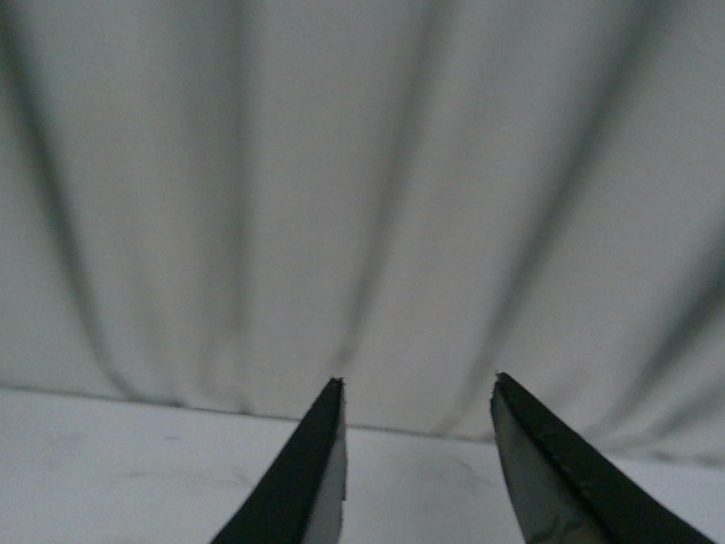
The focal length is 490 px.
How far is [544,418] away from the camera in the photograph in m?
0.083

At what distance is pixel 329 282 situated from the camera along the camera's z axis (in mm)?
294

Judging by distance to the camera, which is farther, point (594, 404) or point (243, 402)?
point (243, 402)

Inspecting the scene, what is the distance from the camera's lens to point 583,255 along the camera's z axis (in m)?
0.261

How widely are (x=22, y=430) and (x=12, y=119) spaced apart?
0.255 meters

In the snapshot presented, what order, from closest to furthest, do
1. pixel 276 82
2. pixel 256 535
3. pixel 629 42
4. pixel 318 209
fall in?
pixel 256 535 → pixel 629 42 → pixel 276 82 → pixel 318 209

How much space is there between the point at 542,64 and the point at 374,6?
7.2 cm

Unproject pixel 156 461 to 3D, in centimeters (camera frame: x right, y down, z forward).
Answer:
(-16.1, 14.9, 38.0)

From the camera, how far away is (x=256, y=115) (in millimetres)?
228

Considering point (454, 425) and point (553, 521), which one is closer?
point (553, 521)

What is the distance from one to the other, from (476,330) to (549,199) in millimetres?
104

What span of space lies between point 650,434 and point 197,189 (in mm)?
373

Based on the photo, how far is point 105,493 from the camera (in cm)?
35.5

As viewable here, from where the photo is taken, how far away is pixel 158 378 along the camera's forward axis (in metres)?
0.414

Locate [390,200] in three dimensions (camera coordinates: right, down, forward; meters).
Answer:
(0.014, -0.036, 0.247)

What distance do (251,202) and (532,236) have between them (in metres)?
0.147

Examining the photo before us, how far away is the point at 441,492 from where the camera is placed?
15.76 inches

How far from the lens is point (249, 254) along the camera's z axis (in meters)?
0.288

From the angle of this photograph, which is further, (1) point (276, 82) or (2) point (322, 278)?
(2) point (322, 278)

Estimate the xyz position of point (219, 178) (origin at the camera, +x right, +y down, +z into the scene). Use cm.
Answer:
(-7.4, -4.8, 25.3)

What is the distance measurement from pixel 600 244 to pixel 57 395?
1.392ft

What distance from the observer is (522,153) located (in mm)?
226

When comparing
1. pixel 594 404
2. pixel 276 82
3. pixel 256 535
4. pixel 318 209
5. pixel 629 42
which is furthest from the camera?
pixel 594 404
